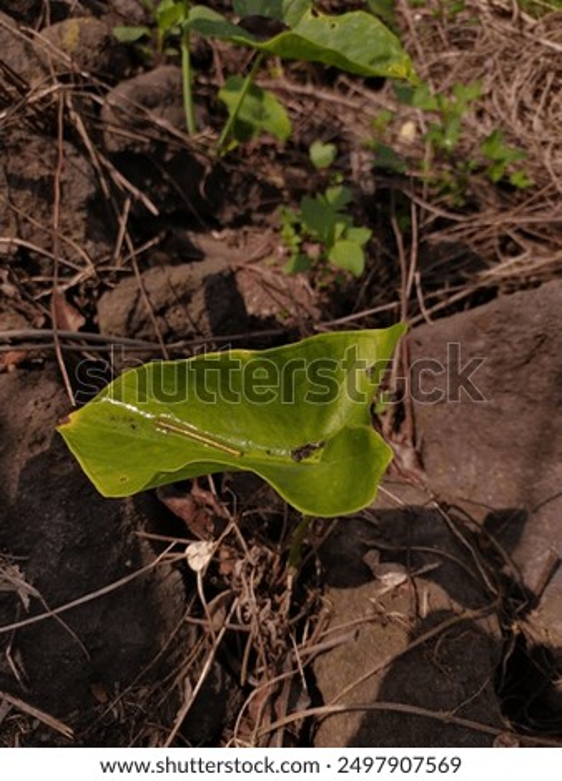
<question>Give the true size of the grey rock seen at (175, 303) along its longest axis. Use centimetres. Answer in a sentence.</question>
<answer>The estimate for the length of the grey rock seen at (175, 303) is 9.7 centimetres.</answer>
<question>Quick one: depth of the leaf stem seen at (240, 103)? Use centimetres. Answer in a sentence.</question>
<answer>The estimated depth of the leaf stem seen at (240, 103) from the camera is 78.6 centimetres.</answer>
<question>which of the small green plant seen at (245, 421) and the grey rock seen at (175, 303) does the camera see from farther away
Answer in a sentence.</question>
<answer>Between the small green plant seen at (245, 421) and the grey rock seen at (175, 303), the more distant from the lens is the grey rock.</answer>
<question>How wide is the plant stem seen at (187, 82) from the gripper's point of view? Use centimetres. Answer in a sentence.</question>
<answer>In reality, the plant stem seen at (187, 82) is 0.6 centimetres wide.</answer>
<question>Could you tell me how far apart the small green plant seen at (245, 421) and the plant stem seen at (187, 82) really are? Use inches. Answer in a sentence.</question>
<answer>In the real scene, the small green plant seen at (245, 421) and the plant stem seen at (187, 82) are separated by 11.9 inches, point to point.</answer>
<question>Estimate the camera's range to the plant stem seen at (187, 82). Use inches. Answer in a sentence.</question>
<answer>From where the picture was taken, the plant stem seen at (187, 82) is about 31.5 inches away.</answer>
